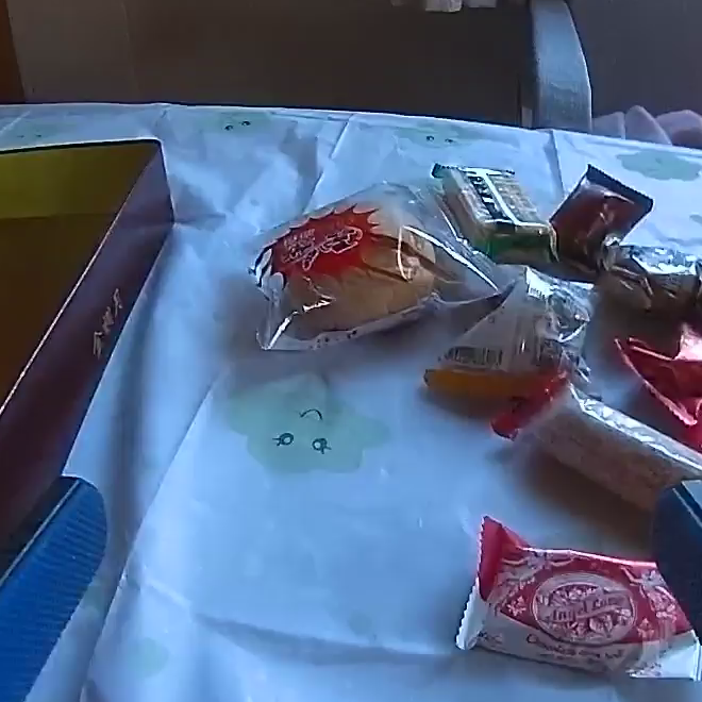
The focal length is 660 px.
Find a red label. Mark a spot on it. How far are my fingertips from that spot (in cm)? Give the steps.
Where the fingertips would meet: pixel (383, 470), depth ≈ 12.9 cm
Red label: pixel (320, 246), depth ≈ 30.1 cm
Forward = object depth − fingertip depth = 30.1 − 12.9 = 17.2 cm
Right of the fingertips ≈ -2.8 cm
Down from the fingertips ≈ -5.7 cm
Total distance = √(forward² + right² + down²) = √(17.2² + (-2.8)² + (-5.7)²) = 18.3 cm
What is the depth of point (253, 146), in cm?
49.4
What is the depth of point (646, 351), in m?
0.282
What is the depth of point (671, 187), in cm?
45.1
